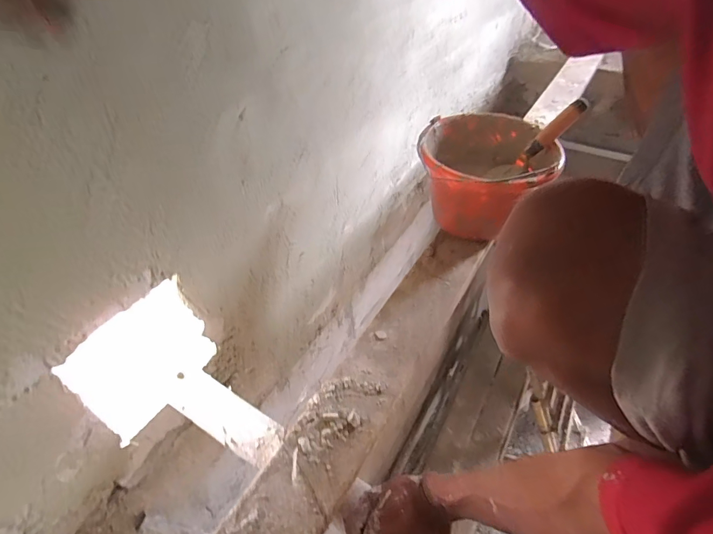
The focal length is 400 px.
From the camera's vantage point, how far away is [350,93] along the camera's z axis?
812 millimetres

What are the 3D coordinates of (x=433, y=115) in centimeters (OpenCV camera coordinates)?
(22.7, -45.1, 119.6)

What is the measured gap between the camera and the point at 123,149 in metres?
0.469

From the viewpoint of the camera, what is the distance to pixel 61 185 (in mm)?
426

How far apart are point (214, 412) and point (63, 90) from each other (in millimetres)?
446

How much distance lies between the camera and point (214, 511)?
3.168 feet

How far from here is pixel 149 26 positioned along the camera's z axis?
43.7 centimetres

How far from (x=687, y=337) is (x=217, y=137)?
567 millimetres

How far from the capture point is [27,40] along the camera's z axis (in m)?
0.350

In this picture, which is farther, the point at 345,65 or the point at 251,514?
the point at 345,65

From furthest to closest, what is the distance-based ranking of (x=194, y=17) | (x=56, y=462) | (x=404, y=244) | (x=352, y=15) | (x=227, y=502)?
(x=404, y=244) → (x=227, y=502) → (x=352, y=15) → (x=56, y=462) → (x=194, y=17)

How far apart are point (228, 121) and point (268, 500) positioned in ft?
1.637

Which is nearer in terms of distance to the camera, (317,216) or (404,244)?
(317,216)

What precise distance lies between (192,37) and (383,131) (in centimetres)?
55.9

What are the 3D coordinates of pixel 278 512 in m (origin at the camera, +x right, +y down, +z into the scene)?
(-0.087, 0.272, 0.448)

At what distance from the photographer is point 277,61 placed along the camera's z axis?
2.024ft

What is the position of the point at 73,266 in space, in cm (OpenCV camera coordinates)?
(-32.8, 0.0, 46.8)

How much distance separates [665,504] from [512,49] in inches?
73.84

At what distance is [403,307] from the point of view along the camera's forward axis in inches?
25.40

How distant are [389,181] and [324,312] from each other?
0.408 metres

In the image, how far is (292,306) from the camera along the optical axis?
916mm

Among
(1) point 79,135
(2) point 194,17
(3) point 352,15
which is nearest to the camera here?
(1) point 79,135

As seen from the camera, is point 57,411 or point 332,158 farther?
point 332,158
